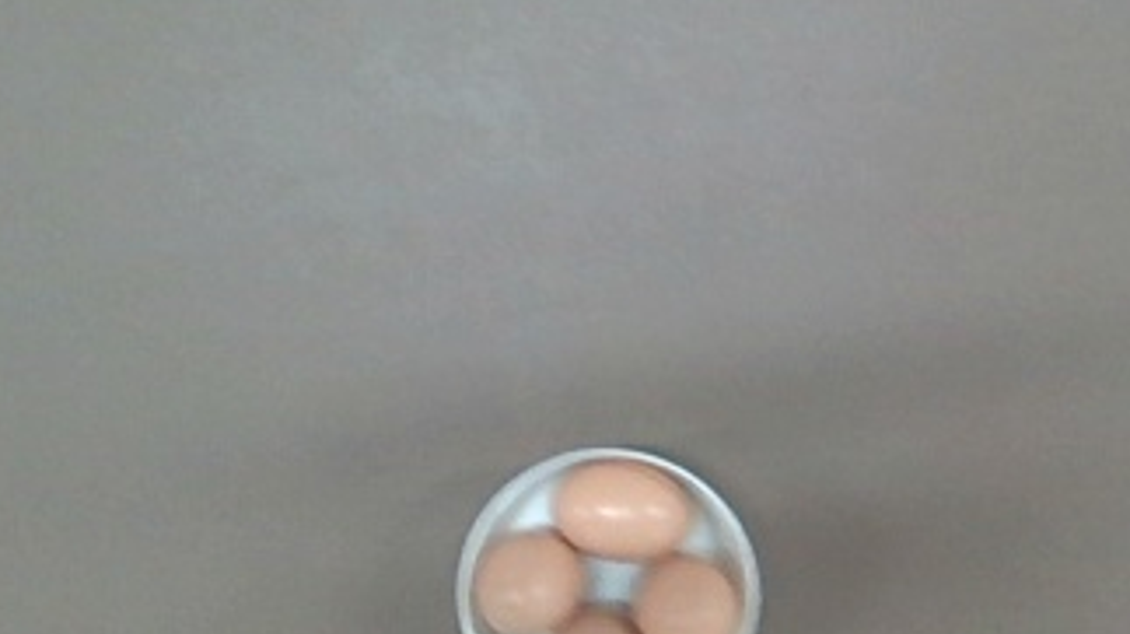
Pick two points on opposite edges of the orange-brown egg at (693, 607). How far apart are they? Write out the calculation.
Real span ≈ 4.3 cm
Endpoints: (634, 607), (739, 607)
Apparent span = 739 - 634 = 105 px
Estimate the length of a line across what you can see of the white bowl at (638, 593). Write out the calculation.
Real span ≈ 12.4 cm
Endpoints: (456, 593), (760, 593)
Apparent span = 760 - 456 = 304 px
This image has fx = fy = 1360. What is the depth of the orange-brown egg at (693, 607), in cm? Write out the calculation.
Distance from the camera = focal length × real span / apparent span = 1360 × 4.3 / 105 = 55.7 cm
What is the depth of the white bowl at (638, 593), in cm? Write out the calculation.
Distance from the camera = focal length × real span / apparent span = 1360 × 12.4 / 304 = 55.5 cm
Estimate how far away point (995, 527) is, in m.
0.601
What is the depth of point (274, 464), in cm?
57.8
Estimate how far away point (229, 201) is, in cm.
56.6
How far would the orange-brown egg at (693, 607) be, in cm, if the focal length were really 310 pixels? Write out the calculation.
Distance from the camera = focal length × real span / apparent span = 310 × 4.3 / 105 = 12.7 cm
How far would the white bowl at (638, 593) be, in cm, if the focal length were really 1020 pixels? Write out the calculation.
Distance from the camera = focal length × real span / apparent span = 1020 × 12.4 / 304 = 41.6 cm
